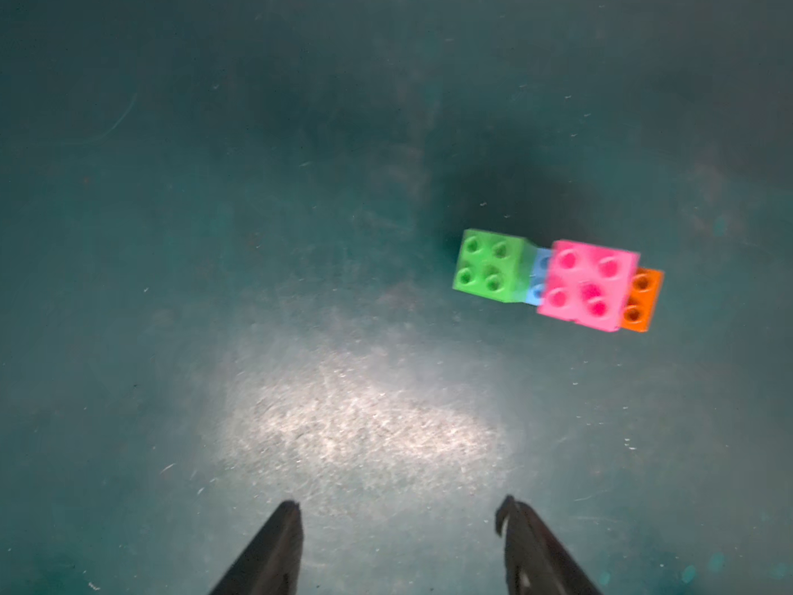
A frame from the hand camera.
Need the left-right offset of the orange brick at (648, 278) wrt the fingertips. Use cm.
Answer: 12.9 cm right, roughly.
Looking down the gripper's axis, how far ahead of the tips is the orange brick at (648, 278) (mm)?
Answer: 122 mm along the approach axis.
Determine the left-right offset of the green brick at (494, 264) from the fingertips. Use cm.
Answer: 4.7 cm right or so.
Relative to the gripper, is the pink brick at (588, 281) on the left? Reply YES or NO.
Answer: NO
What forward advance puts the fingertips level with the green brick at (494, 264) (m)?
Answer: The green brick at (494, 264): 0.121 m.
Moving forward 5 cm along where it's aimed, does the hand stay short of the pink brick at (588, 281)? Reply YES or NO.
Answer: YES
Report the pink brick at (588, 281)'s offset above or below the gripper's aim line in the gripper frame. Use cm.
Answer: You'd move 2.3 cm up.
